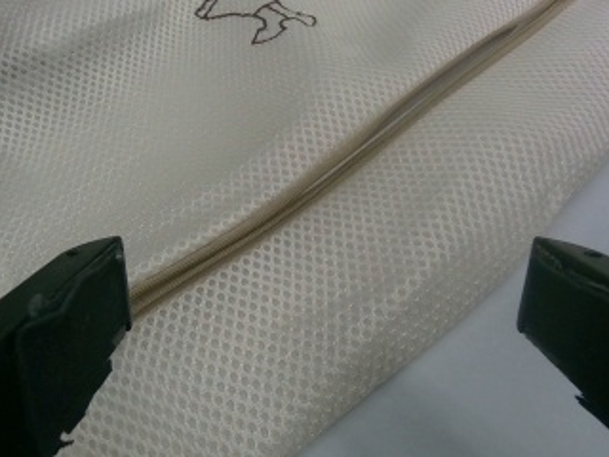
Estimate the camera's range to the zipper at pixel column 341, row 176. I need it in cm. Reply in plain English. -> Along the camera's viewing axis, the zipper at pixel column 341, row 176 is 16.8 cm out.
Could you work out the distance between the zipper at pixel column 341, row 176 and the spot at pixel column 446, row 124 (cm)? Reply in plain English. -> The zipper at pixel column 341, row 176 and the spot at pixel column 446, row 124 sit about 5.2 cm from each other.
Give the depth of the spot at pixel column 33, row 134 relative to the camera. I need it in cm. Reply in plain English. -> Along the camera's viewing axis, the spot at pixel column 33, row 134 is 18.9 cm out.
How far back from the lens is the spot at pixel column 360, row 130 (cm)? Reply in plain English. -> Looking through the camera, the spot at pixel column 360, row 130 is about 17.7 cm away.
What distance separates the spot at pixel column 446, row 124 from the camera (cm)? Reply in plain English. -> The depth of the spot at pixel column 446, row 124 is 17.8 cm.
The spot at pixel column 526, row 301 closer than the spot at pixel column 442, row 29? -> Yes.
What's the z-distance of the spot at pixel column 225, row 261 from the camera (cm)? Reply in plain English. -> The scene depth at the spot at pixel column 225, row 261 is 14.9 cm.
